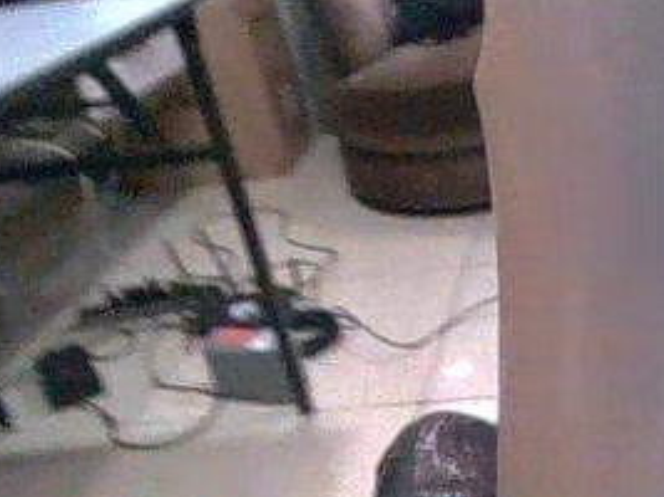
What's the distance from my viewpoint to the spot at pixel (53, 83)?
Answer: 1.06 meters.
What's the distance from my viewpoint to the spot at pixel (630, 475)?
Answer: 0.06 meters.
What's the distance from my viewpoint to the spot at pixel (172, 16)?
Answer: 1.30 meters.
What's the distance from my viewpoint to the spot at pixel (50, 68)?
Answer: 1.05 meters.
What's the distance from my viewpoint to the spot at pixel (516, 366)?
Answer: 0.06 meters.
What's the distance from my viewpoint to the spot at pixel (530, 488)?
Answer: 0.06 meters.
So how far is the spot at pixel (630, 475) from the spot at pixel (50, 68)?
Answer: 1.04 meters.
